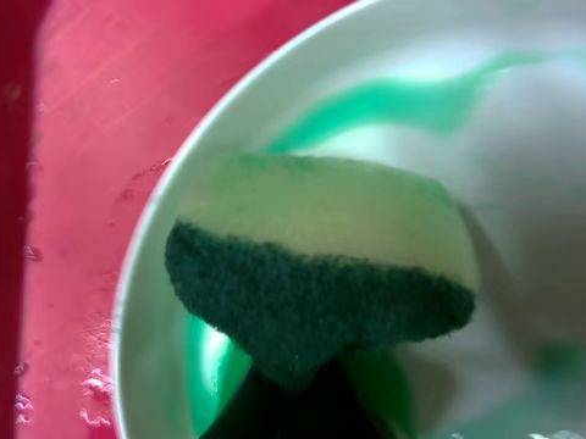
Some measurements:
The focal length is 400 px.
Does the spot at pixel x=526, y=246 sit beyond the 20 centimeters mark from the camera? No
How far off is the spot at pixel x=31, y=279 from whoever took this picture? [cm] 11.0 centimeters
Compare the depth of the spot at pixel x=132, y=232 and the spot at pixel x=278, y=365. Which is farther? The spot at pixel x=132, y=232
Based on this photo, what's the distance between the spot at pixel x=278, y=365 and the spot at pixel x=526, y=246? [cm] 7.1 centimeters
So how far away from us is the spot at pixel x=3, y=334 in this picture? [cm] 11.2 centimeters
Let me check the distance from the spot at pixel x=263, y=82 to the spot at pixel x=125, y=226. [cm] 5.3 centimeters
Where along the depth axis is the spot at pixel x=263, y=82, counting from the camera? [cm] 8.8 centimeters
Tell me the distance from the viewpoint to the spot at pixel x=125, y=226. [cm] 10.6 centimeters
